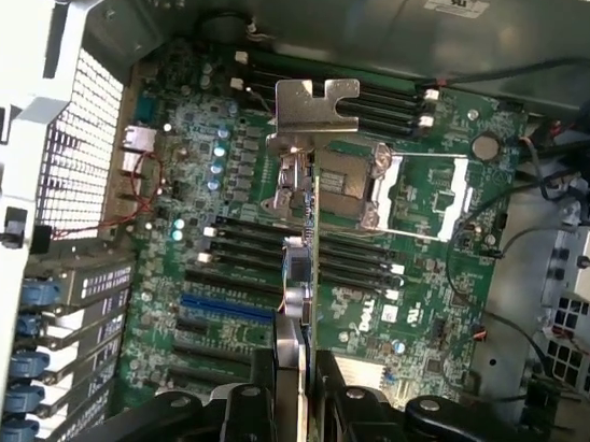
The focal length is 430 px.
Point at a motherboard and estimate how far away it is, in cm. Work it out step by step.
Pixel: (212, 230)
Edge pixels: (135, 222), (492, 271)
Span in pixels = sqrt((492 - 135)^2 + (271 - 222)^2) = 360 px
Physical span ≈ 28.8 cm
Depth = focal length * physical span / span in pixels = 430 * 28.8 / 360 = 34.4 cm
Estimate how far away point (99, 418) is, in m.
0.330
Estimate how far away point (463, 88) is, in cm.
32.5
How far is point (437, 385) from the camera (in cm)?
34.0
